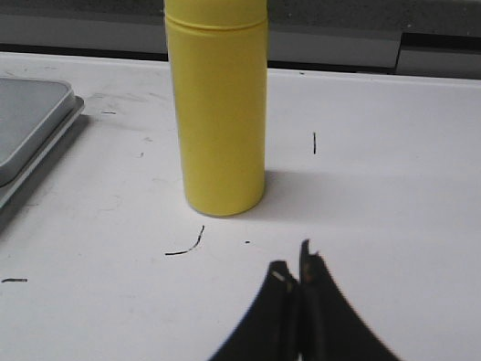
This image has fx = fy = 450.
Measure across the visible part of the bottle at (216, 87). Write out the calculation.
Real size: about 5.8 cm
Edge pixels: (174, 89), (265, 86)
Size in the image = sqrt((265 - 174)^2 + (89 - 86)^2) = 91 px
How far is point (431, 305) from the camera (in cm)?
28.4
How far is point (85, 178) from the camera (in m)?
0.37
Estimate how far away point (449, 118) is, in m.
0.48
